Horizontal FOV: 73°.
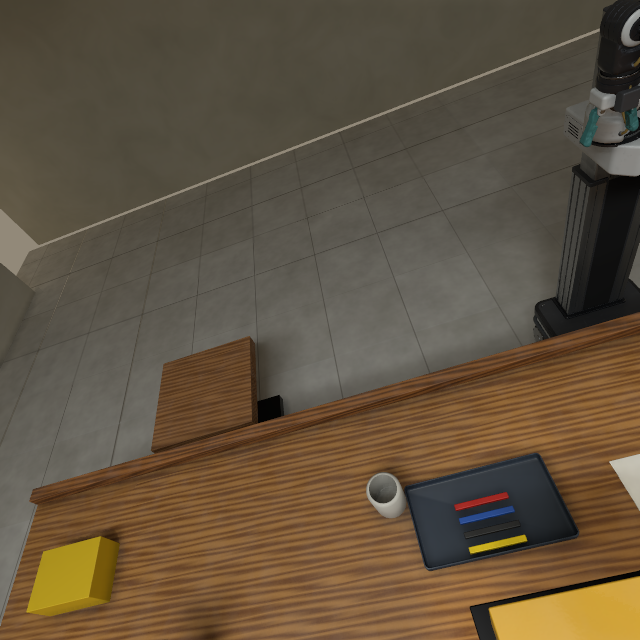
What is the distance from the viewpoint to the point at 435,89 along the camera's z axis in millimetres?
3878

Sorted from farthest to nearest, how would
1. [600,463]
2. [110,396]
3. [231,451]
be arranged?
[110,396]
[231,451]
[600,463]

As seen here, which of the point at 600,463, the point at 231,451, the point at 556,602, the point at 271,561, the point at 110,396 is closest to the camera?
the point at 556,602

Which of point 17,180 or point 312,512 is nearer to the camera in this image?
point 312,512

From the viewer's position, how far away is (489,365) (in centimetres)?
114.4

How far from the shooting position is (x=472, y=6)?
11.312ft

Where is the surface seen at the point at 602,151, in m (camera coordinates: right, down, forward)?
(0.686, -0.409, 1.045)

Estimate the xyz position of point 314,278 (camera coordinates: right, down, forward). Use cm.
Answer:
(-3.6, -27.2, 281.8)

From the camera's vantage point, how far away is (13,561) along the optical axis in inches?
85.97

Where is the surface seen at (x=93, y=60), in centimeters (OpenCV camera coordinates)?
(-177.7, -203.6, 337.7)

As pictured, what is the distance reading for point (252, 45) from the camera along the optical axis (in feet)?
11.299

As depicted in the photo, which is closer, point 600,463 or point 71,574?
point 600,463

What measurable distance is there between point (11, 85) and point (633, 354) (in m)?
4.453

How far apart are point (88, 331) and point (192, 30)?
8.011 feet

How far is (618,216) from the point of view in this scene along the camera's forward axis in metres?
1.431

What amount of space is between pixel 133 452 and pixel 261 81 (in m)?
3.074

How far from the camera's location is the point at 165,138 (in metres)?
3.879

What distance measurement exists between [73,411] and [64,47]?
2749 mm

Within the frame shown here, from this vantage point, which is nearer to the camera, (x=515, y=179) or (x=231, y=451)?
(x=231, y=451)

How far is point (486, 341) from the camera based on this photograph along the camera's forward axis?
6.978 feet

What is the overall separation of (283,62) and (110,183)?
6.462 ft

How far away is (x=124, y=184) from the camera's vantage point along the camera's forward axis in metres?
4.140

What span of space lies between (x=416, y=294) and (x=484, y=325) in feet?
1.410
